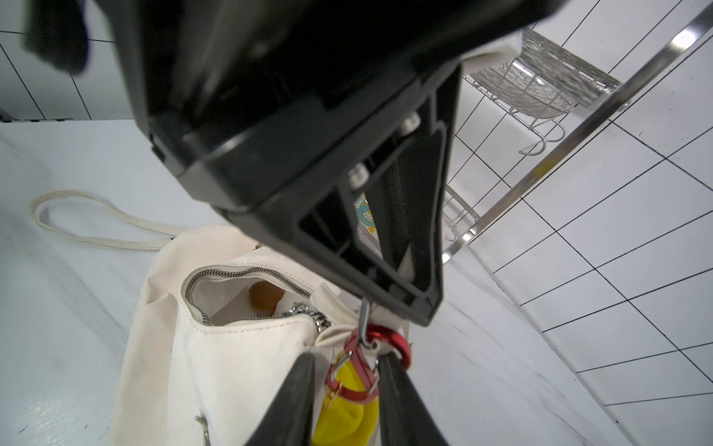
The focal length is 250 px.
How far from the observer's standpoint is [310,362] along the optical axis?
8.5 cm

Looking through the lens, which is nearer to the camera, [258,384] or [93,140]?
[258,384]

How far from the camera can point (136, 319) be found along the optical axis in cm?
25.0

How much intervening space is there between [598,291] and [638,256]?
76 mm

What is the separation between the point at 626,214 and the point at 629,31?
0.239 meters

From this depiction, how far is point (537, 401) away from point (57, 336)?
2.078 feet

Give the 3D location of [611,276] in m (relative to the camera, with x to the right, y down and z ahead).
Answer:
(0.435, 0.082, 0.408)

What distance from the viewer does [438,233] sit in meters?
0.085

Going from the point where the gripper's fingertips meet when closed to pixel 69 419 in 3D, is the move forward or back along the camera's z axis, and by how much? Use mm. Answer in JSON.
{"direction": "forward", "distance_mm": 133}

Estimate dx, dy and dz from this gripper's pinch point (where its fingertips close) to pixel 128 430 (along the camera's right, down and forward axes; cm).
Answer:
(-19.8, 12.5, 13.0)

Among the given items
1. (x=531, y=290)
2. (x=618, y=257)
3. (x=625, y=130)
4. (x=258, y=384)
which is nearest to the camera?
(x=258, y=384)

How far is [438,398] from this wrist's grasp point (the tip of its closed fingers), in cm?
33.0

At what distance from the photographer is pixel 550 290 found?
1.576 ft

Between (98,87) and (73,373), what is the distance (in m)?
0.463

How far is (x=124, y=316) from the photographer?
11.27 inches

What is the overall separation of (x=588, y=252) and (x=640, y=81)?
33.3cm

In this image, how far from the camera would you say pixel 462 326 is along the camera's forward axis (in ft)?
1.398

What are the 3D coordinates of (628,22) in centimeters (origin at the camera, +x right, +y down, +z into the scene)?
(38.0, -25.2, 33.6)

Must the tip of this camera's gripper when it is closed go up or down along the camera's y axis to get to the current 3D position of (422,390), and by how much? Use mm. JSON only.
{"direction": "down", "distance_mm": 164}

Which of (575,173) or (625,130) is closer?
(625,130)

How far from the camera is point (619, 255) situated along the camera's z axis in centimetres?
39.6

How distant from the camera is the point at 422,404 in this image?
0.068 metres

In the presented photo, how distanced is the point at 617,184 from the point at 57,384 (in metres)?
0.734

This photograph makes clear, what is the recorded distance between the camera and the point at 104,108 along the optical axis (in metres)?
0.478

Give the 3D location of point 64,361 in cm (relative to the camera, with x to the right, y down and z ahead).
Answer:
(-28.3, 12.9, 24.9)

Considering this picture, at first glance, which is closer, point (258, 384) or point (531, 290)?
point (258, 384)

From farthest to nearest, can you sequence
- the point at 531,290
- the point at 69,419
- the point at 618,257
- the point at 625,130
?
the point at 531,290 > the point at 618,257 > the point at 625,130 > the point at 69,419
